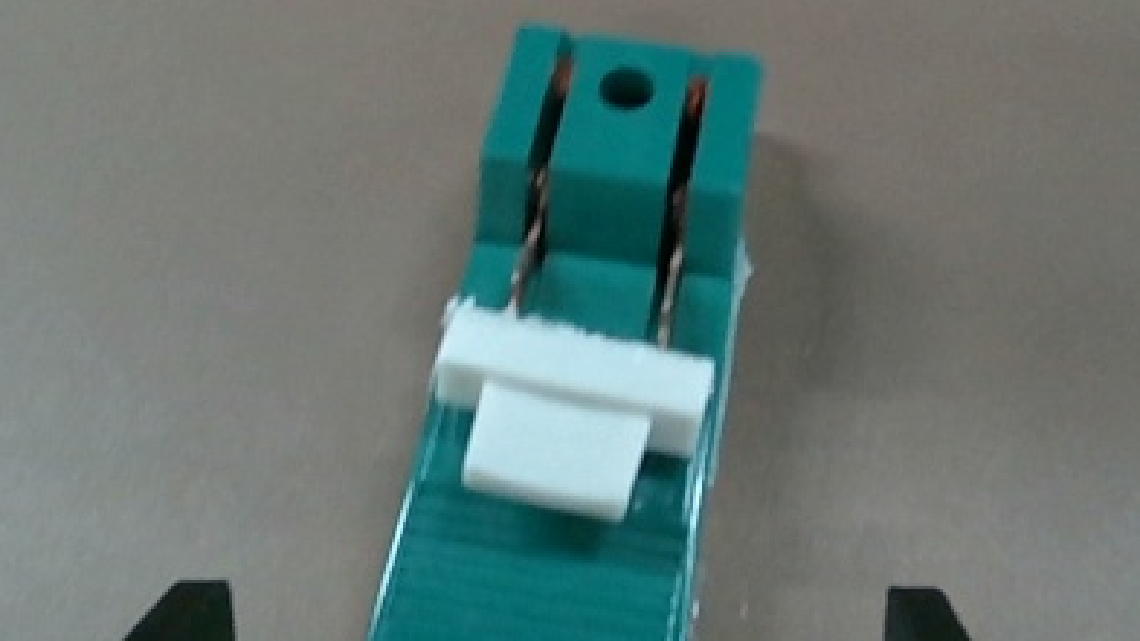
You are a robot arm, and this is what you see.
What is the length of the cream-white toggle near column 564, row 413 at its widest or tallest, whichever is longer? 2.2 cm.
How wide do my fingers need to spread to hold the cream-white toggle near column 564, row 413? 1.5 cm.
